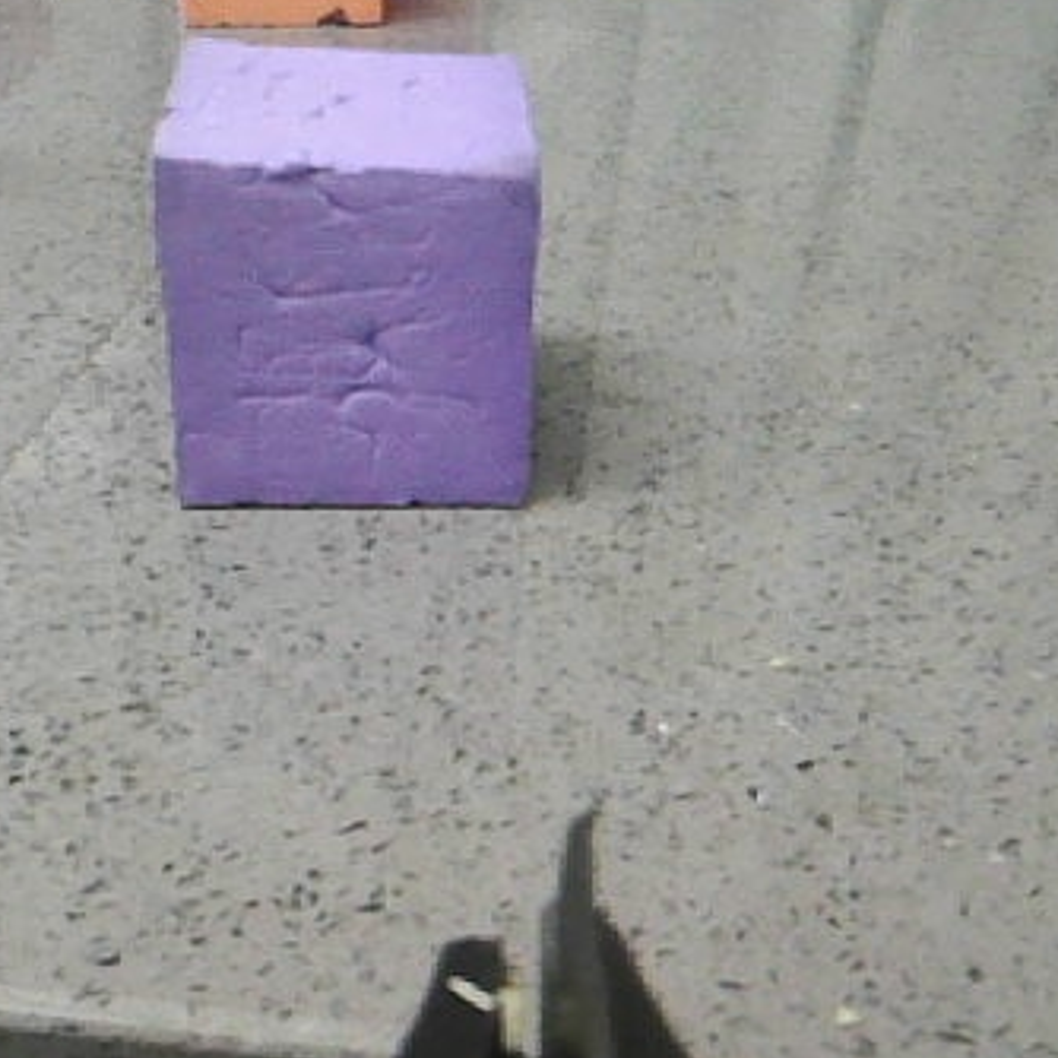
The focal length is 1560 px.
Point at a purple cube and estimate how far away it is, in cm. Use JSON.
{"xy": [343, 188], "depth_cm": 23.3}
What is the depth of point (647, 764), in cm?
21.3
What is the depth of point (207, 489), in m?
0.260
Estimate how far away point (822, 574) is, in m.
0.252
